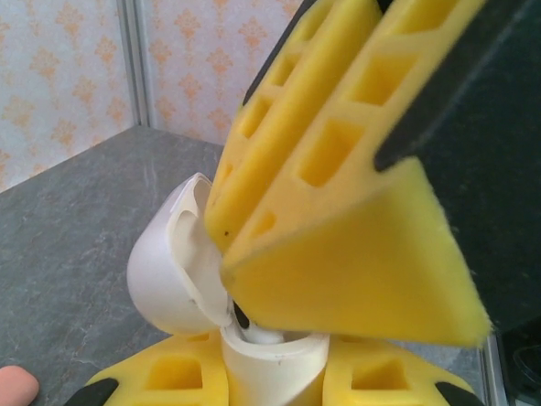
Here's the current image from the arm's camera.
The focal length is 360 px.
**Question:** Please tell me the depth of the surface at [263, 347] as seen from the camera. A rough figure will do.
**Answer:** 60 millimetres

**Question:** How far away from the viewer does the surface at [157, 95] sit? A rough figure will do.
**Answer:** 830 millimetres

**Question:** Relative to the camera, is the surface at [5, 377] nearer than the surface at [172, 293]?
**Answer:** No

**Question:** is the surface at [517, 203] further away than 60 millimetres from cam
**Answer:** No

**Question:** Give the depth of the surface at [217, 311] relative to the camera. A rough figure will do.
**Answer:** 61 millimetres

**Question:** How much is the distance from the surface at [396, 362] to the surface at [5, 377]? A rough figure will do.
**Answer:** 369 millimetres

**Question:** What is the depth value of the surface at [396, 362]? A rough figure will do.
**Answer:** 67 millimetres

